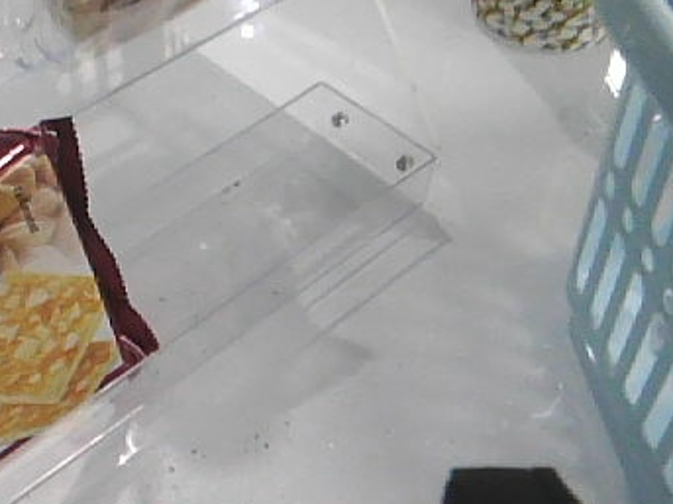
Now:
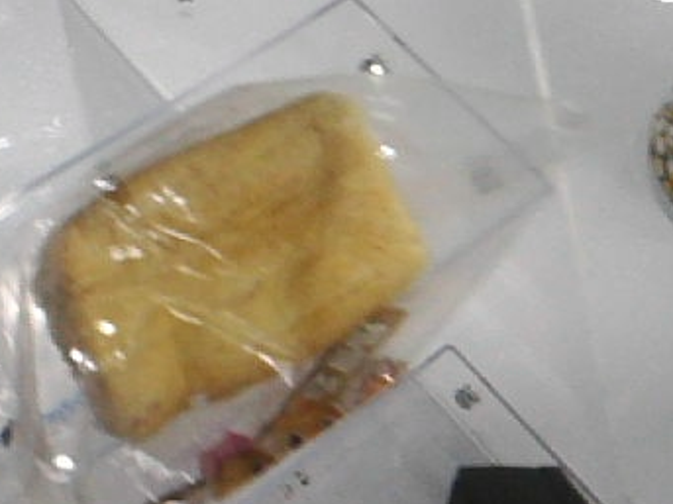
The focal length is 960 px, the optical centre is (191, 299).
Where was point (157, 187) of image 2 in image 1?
out of view
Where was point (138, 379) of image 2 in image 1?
out of view
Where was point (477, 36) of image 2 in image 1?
out of view
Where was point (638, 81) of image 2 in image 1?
out of view
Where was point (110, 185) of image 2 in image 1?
out of view
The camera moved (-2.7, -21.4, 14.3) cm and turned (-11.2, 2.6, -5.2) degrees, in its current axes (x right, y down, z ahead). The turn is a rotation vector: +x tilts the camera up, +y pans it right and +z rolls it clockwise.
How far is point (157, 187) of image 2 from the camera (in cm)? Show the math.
Match in image 1: out of view, so can't triangulate
Depth ≈ 17.4 cm
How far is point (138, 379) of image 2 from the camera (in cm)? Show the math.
Match in image 1: out of view, so can't triangulate
Depth ≈ 16.7 cm
